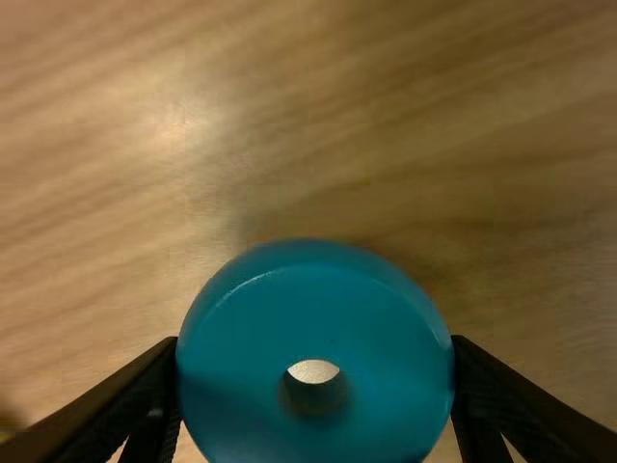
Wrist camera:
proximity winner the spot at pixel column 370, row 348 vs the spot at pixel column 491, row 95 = spot at pixel column 370, row 348
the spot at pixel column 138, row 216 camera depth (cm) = 12.1
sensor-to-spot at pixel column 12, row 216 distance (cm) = 12.3
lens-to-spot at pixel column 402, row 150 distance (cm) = 11.4
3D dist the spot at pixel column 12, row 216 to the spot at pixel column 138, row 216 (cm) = 4.3
